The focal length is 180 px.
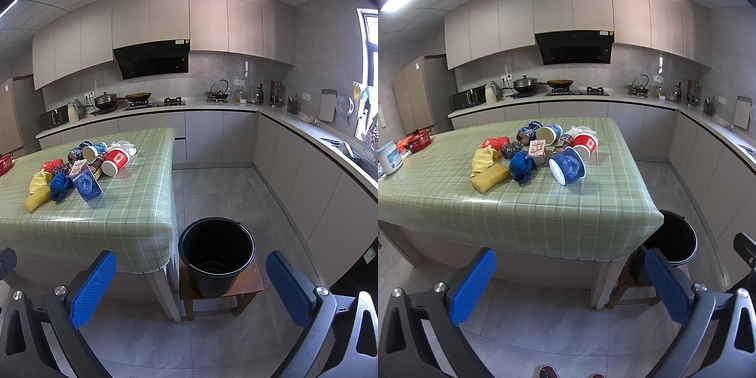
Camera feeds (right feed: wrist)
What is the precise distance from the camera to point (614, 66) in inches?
73.62

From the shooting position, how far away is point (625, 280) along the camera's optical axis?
63.5 centimetres

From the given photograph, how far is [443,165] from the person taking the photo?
22.12 inches

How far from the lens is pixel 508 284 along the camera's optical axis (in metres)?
1.03

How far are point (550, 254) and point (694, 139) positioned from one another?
5.791 ft

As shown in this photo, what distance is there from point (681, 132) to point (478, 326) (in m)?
2.56

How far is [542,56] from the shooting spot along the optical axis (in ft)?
5.88

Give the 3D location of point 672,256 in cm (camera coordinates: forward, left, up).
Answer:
(59.1, -43.2, -26.8)

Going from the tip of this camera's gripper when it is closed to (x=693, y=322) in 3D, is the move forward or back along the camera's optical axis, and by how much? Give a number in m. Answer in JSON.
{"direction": "back", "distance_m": 0.086}

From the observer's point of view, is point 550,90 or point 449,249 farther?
point 550,90

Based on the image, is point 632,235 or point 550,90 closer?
point 632,235

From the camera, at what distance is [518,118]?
1940 mm

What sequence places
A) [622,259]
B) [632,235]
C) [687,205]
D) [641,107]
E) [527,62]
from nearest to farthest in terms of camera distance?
[632,235] < [622,259] < [687,205] < [641,107] < [527,62]

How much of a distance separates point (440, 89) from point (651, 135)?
2881 mm

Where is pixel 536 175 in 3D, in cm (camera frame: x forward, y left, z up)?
(46.1, 7.9, 3.7)

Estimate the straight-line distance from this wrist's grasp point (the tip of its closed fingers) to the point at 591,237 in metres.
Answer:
0.26

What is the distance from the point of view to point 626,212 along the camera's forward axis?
13.67 inches

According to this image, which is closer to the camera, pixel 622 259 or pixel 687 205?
pixel 622 259

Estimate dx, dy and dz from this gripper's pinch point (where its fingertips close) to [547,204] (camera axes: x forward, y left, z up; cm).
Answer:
(24.0, 4.2, 0.9)

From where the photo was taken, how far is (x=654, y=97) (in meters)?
1.95

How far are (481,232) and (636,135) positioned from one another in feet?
6.57

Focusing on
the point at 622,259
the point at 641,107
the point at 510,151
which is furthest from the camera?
the point at 641,107

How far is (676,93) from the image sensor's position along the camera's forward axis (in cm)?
175.6

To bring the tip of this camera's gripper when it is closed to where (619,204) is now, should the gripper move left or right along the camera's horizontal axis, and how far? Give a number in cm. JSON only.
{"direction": "right", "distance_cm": 11.0}

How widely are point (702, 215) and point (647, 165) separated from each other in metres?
0.99

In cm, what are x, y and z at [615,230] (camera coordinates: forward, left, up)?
(35.5, -10.2, -8.6)

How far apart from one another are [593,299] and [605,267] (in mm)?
414
